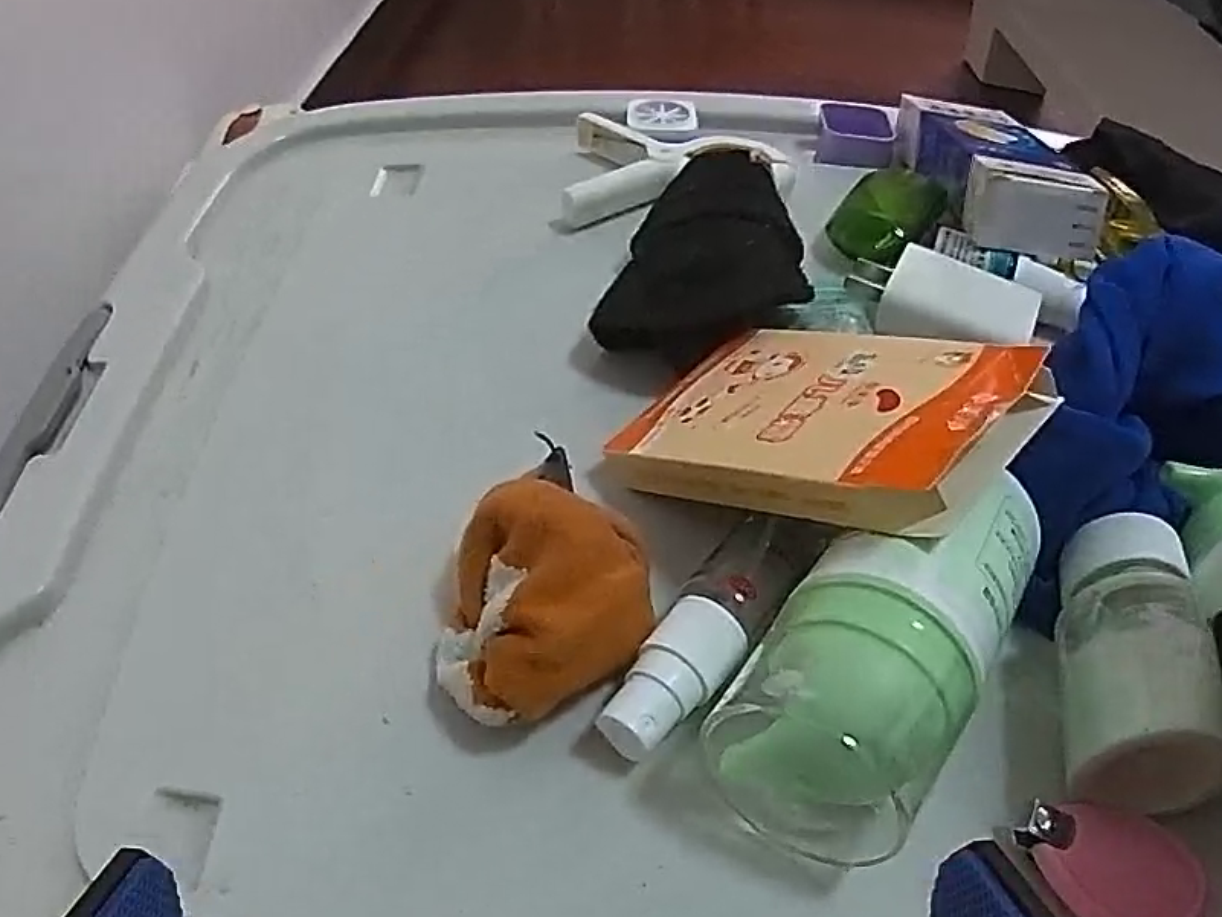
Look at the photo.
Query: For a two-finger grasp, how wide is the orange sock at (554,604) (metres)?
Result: around 0.056 m
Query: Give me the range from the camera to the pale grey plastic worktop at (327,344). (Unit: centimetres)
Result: around 30.3 cm
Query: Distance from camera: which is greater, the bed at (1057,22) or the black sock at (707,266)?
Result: the bed
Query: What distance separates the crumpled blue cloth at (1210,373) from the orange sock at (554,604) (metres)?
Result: around 0.194 m
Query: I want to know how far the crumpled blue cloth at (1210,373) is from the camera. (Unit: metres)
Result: around 0.210 m
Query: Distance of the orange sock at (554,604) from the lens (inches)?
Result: around 7.9 in
